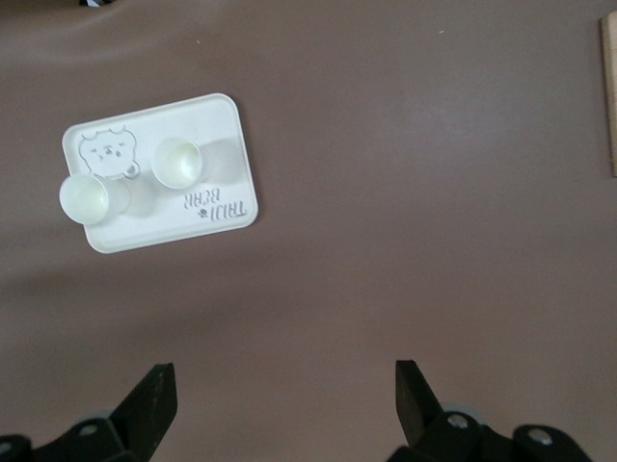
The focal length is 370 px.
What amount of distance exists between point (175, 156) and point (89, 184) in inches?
5.55

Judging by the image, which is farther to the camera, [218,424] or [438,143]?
[218,424]

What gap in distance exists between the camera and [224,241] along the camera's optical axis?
64.1 cm

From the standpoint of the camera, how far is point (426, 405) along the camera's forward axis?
114 mm

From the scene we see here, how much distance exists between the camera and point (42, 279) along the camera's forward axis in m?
0.68

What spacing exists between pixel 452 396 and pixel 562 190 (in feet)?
1.27

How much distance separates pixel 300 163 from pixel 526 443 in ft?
1.81

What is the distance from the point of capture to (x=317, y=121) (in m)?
0.60

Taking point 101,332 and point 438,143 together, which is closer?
point 438,143

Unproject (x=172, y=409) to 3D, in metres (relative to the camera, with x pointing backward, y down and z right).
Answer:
(-0.143, 0.068, -0.054)

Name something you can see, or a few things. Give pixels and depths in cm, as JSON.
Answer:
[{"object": "tray", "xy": [155, 230], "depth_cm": 64.8}]

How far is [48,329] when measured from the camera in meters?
0.69

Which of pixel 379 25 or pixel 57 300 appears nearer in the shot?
pixel 379 25

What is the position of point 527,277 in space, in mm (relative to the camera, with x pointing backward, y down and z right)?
(-607, 74, 355)

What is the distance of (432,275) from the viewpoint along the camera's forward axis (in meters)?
0.62

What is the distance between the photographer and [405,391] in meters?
0.13

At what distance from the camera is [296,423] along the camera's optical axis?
0.67m

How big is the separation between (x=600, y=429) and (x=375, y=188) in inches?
22.06
